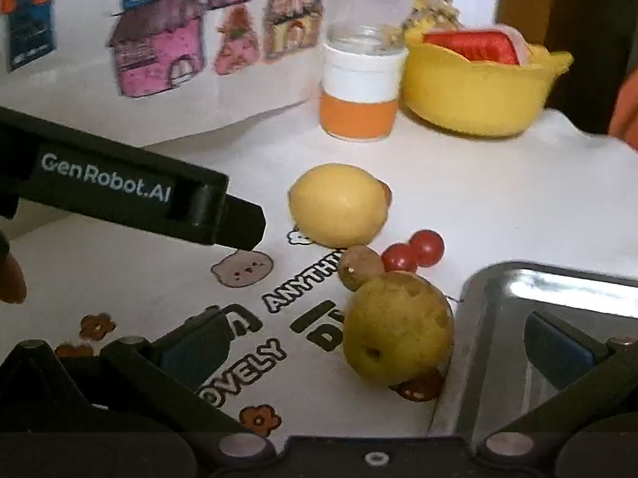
Question: To move the small brown fruit at (x=359, y=263) onto the spot where the metal tray at (x=492, y=379) is, which way and how far in camera left/right, up/down and forward/back?
Answer: 0.069 m right, then 0.057 m down, then 0.042 m back.

Question: To reach the lemon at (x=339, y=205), which way would the metal tray at (x=492, y=379) need to slide across the image, right or left?
Answer: Left.

Question: Is the width of the lemon larger than 0.04 m?
Answer: Yes.

Question: Which way does the lemon have to go in the picture to reach the metal tray at (x=492, y=379)? Up or down?
Answer: Down.

